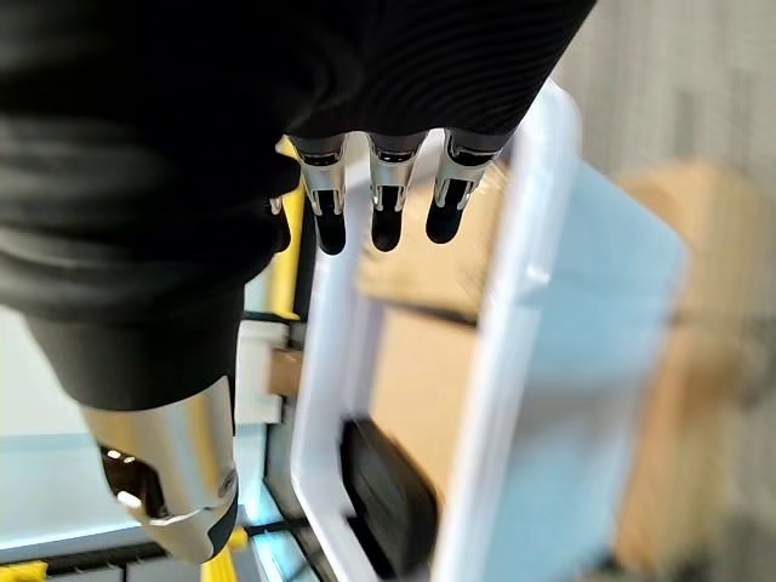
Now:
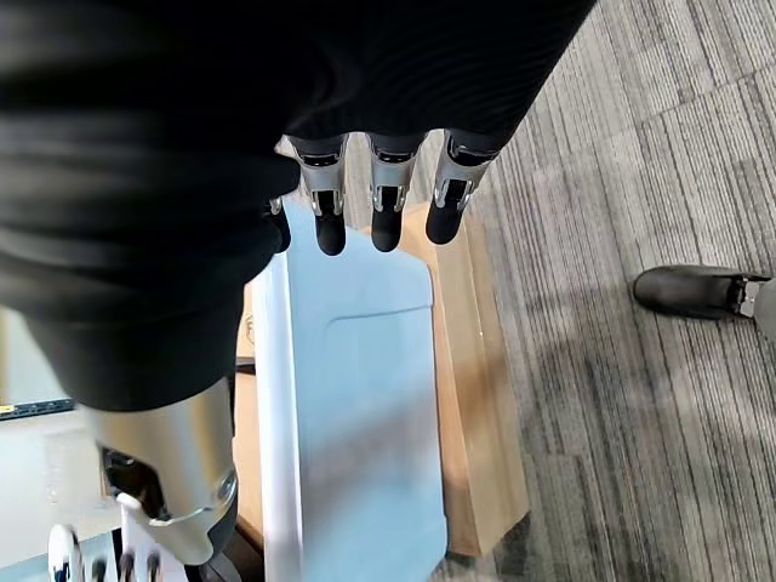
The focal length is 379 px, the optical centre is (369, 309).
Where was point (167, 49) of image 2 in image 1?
on the gripper
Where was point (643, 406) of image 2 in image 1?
out of view
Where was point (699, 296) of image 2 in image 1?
out of view
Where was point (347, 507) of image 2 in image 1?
[543, 483]
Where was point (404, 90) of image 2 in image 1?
on the gripper
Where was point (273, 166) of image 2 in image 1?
on the gripper
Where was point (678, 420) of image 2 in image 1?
out of view
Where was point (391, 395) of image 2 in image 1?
[609, 380]
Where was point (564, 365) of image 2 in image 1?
out of view
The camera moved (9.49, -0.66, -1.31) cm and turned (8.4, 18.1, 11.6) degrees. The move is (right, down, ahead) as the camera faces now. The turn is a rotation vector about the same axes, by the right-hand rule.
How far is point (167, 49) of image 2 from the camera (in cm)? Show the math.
Same point in image 1: it moves with the camera, so can't triangulate
Estimated depth ~ 4.3 cm
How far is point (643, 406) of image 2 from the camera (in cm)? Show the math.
Same point in image 1: out of view, so can't triangulate
Estimated depth ~ 51.8 cm
